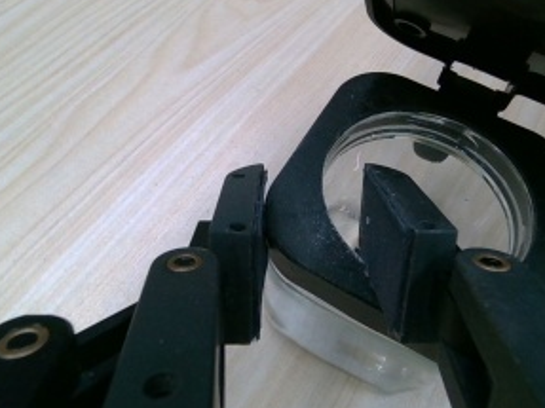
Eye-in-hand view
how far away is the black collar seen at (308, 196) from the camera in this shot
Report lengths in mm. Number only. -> 102
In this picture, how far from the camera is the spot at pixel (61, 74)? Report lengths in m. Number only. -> 0.235
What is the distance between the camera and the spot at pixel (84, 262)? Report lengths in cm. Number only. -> 17.9
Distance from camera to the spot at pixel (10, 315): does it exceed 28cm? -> No.
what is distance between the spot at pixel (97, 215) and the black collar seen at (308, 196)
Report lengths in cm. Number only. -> 12.6
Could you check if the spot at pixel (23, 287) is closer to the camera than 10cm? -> No.
